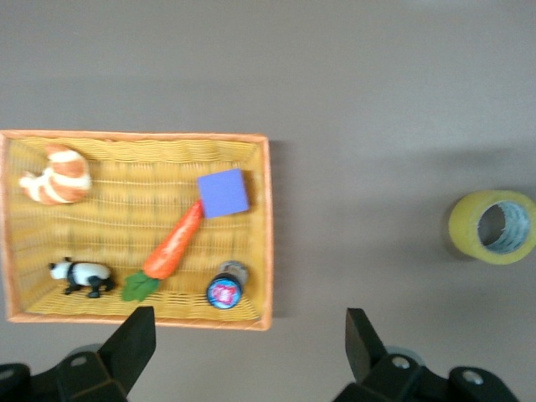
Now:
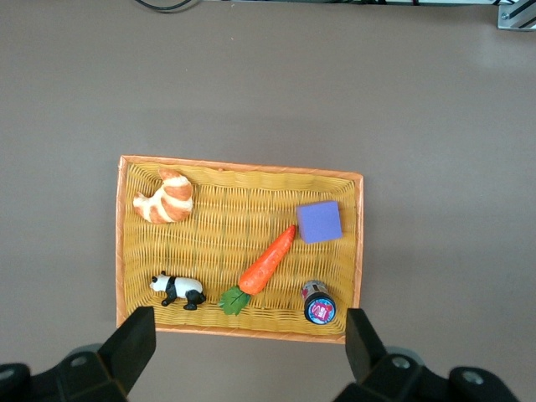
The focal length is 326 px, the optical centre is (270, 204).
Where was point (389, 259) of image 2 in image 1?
[318, 234]
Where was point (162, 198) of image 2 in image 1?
[51, 176]
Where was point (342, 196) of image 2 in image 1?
[252, 163]
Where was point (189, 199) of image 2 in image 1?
[84, 177]
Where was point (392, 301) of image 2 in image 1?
[323, 281]
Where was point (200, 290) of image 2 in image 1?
[105, 276]
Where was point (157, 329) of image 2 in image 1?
[52, 320]
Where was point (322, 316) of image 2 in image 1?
[225, 299]
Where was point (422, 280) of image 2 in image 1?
[357, 256]
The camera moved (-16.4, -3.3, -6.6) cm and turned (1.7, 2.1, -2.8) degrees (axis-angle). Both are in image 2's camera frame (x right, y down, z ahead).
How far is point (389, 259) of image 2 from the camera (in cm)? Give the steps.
In image 1: (318, 234)
Lens distortion: small
Corrected for the turn = (318, 234) rotated by (-1.7, -2.1, 2.8) degrees = (304, 246)
Disparity in x = 304 - 389 = -85 px
Pixels from centre = 304 - 270 = 34 px
Depth = (focal length * move right - pixels from centre * move ahead) / disparity = (326 * (-16.4) - 34 * (-6.6)) / (-85) = (-5346.4 - (-224.4)) / (-85) = -5122 / (-85) = 60.3 cm
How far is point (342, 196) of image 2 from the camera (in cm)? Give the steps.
In image 1: (252, 163)
Lens distortion: small
Corrected for the turn = (252, 163) rotated by (-1.7, -2.1, 2.8) degrees = (242, 172)
Disparity in x = 242 - 342 = -100 px
Pixels from centre = 242 - 270 = -28 px
Depth = (focal length * move right - pixels from centre * move ahead) / disparity = (326 * (-16.4) - (-28) * (-6.6)) / (-100) = (-5346.4 - 184.8) / (-100) = -5531.2 / (-100) = 55.3 cm
